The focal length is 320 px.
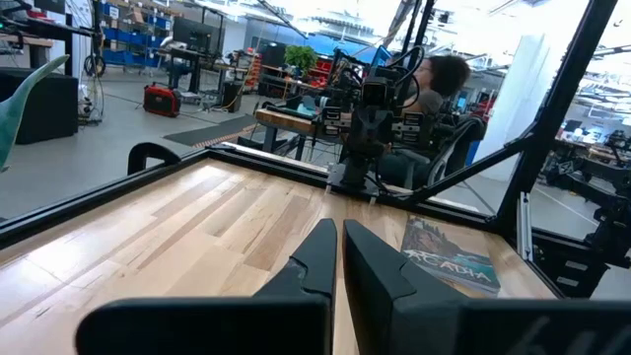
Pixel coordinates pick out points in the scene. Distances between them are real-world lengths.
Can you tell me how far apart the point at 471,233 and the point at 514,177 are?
0.159 meters

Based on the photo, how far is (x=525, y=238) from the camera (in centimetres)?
65.7

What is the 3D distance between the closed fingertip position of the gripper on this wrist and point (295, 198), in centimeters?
55.9

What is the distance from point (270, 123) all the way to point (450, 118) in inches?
51.59

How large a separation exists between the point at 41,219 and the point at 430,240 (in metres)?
0.600

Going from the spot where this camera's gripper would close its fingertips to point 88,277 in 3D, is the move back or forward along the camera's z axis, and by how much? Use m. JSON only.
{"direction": "forward", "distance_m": 0.225}

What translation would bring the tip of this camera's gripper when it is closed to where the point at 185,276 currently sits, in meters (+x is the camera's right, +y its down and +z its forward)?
(-0.164, 0.094, 0.261)

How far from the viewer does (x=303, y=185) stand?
74.8 cm

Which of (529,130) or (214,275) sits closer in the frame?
(214,275)

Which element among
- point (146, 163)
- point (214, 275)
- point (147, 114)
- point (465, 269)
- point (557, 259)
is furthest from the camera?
point (147, 114)

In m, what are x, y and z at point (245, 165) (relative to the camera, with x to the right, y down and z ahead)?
(-0.177, -0.036, 0.789)

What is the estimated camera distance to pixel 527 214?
68.1cm

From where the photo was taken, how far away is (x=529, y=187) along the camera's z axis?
693 mm

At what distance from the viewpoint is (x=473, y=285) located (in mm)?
481

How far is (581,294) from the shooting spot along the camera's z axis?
72.2 cm

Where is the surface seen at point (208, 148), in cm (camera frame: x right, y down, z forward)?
(-27.5, -8.0, 80.5)

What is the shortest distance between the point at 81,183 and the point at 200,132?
199.6 cm

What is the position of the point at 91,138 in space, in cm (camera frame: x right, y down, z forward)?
(-221.4, -40.5, 309.1)

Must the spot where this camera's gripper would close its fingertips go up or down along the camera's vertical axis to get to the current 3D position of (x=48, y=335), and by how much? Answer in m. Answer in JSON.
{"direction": "down", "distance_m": 0.112}

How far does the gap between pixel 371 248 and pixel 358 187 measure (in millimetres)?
681

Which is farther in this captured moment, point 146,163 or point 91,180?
point 91,180

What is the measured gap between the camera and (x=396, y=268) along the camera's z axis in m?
0.071

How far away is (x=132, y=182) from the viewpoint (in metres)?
0.539

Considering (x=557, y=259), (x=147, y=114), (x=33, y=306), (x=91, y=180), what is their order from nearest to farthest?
1. (x=33, y=306)
2. (x=557, y=259)
3. (x=91, y=180)
4. (x=147, y=114)

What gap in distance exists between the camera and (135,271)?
0.360m

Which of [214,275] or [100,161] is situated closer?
[214,275]

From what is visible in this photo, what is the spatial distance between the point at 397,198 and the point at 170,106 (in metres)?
4.517
